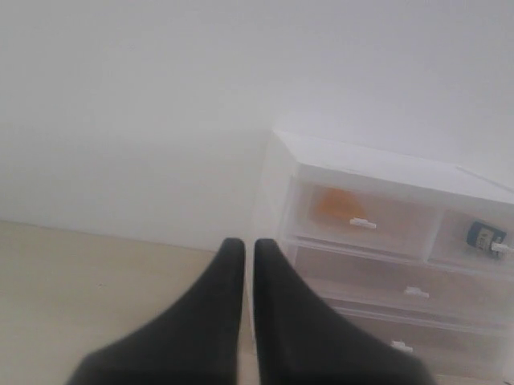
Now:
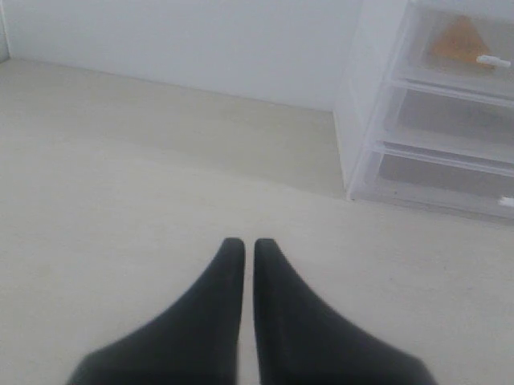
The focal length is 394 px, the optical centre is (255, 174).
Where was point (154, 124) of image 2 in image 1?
[56, 276]
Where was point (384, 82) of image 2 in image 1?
[278, 238]
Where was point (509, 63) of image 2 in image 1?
[375, 225]
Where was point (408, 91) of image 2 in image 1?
[299, 247]
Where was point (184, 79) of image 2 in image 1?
[95, 225]
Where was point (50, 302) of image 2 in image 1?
out of view
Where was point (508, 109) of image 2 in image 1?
[382, 261]
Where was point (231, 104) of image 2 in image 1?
[143, 250]
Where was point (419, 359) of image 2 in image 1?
out of view
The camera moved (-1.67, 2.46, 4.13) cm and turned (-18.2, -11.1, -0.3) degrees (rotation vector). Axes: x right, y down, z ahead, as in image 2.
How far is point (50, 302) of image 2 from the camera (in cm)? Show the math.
Same point in image 1: out of view, so can't triangulate
Depth by eye: about 30.8 cm
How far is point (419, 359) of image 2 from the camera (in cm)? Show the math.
Same point in image 1: out of view, so can't triangulate
Depth by eye: about 31.2 cm
